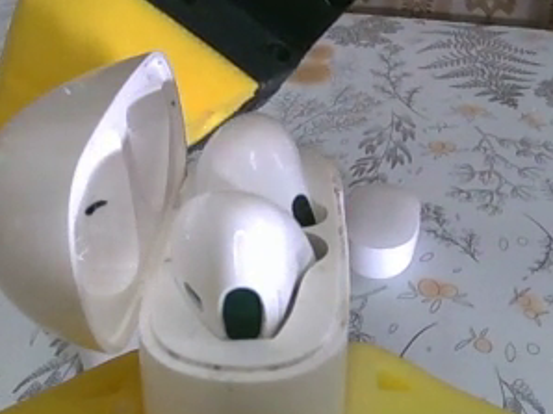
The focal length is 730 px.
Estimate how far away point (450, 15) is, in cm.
72.6
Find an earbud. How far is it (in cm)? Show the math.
Position in the image: (240, 251)
Endpoints: (203, 320), (265, 199)
Size in the image = sqrt((265 - 203)^2 + (320 - 199)^2) = 136 px
Physical size: about 1.3 cm
Distance = focal length * physical size / size in the image = 730 * 1.3 / 136 = 7.0 cm
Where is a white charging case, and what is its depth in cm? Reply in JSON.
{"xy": [82, 186], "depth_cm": 6.5}
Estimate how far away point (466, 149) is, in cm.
48.2
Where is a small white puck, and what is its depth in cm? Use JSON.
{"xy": [379, 210], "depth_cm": 38.8}
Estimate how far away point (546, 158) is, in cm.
47.0
